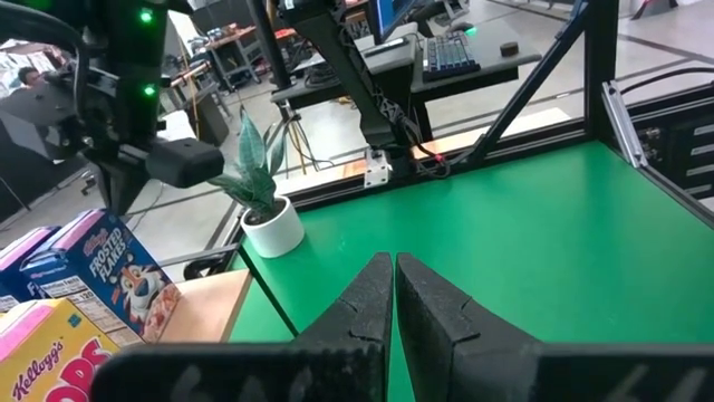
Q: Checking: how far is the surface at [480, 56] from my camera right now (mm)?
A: The surface at [480, 56] appears at a camera distance of 1070 millimeters.
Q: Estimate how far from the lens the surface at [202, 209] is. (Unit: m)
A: The z-distance from the camera to the surface at [202, 209] is 3.084 meters.
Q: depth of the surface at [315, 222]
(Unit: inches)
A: Seen from the camera, the surface at [315, 222] lies at a depth of 28.5 inches.
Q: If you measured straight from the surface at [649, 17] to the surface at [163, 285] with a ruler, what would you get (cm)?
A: The surface at [163, 285] lies at a distance from the surface at [649, 17] of about 526.6 centimeters.
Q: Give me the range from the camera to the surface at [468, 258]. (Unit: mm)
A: Looking through the camera, the surface at [468, 258] is about 516 millimeters away.
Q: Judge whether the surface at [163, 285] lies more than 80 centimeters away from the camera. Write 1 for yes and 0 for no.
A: 0
